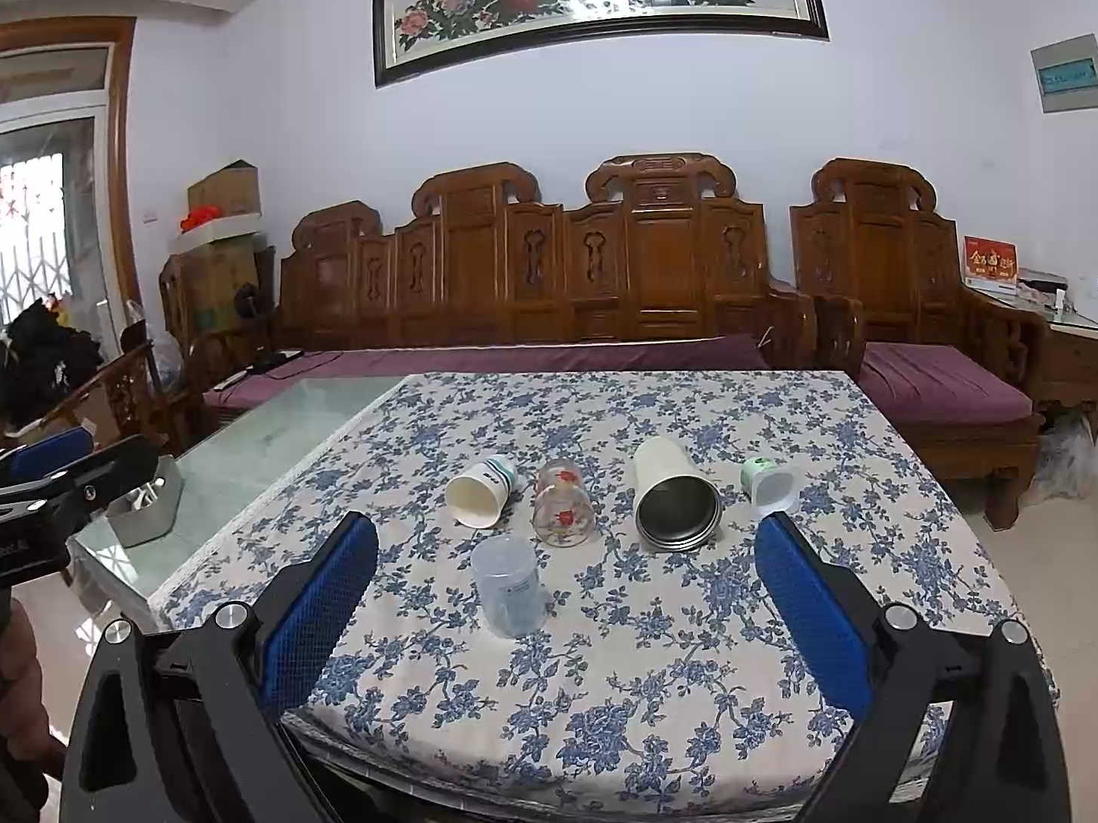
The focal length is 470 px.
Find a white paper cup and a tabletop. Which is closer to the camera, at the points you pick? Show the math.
White paper cup: pixel (480, 493), depth ≈ 52.1 cm
Tabletop: pixel (721, 711), depth ≈ 27.8 cm
Compare the depths: 27.8 < 52.1
Closer: tabletop
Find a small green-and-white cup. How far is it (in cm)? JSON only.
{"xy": [770, 484], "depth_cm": 48.6}
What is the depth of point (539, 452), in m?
0.691
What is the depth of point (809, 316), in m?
0.930
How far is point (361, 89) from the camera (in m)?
1.608
